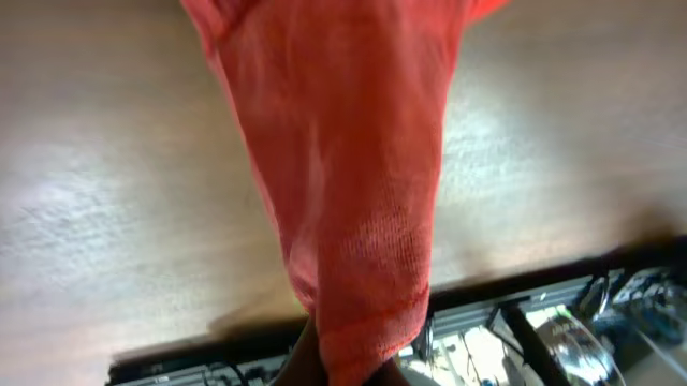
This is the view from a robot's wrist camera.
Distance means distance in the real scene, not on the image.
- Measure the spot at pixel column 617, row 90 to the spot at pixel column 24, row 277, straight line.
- 46.2 cm
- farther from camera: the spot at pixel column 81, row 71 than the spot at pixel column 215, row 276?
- no
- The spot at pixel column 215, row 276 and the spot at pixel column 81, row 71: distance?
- I'd say 18.0 cm.
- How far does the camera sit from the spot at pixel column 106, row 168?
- About 21.1 cm.
